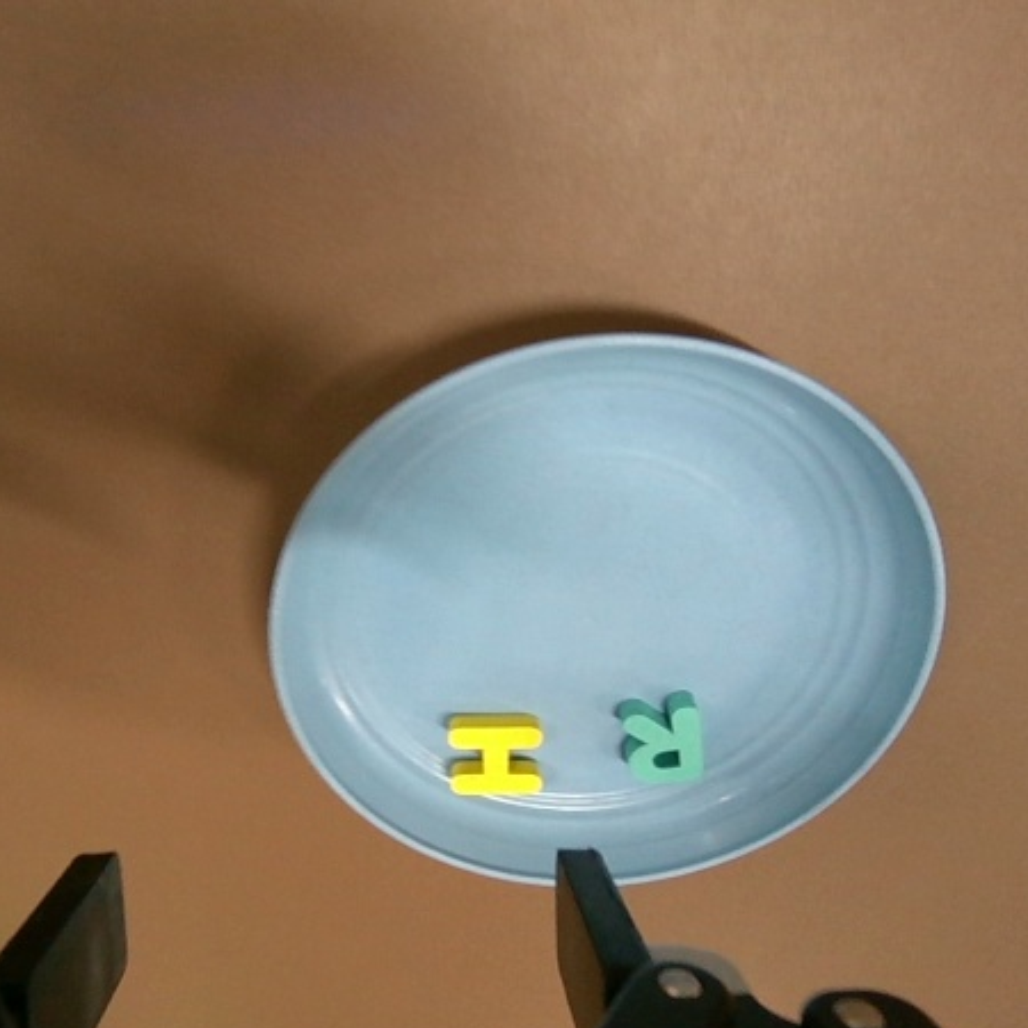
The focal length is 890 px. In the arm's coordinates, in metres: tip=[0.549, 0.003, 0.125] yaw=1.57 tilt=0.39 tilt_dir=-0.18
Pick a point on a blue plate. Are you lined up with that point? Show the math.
Blue plate: at (416, 535)
Spot straight below the gripper: (385, 558)
Error right in the image: about 0.010 m
Error up in the image: about 0.008 m
Image right, in the arm's axes = (cos(yaw), sin(yaw)) = (cos(1.57), sin(1.57)) = (0.001, 1.000)
Image up, in the arm's axes = (-sin(yaw), cos(yaw)) = (-1.000, 0.001)
Move = error right * image right + error up * image up = 0.010 * (0.001, 1.000) + 0.008 * (-1.000, 0.001) = (-0.008, 0.010) m
Target = tip + move = (0.549, 0.003) + (-0.008, 0.010) = (0.541, 0.013) m
Distance to move = sqrt((-0.008)^2 + 0.010^2) = 0.013 m
Lined up (within 0.02 m)? 0.013 < 0.02, so yes
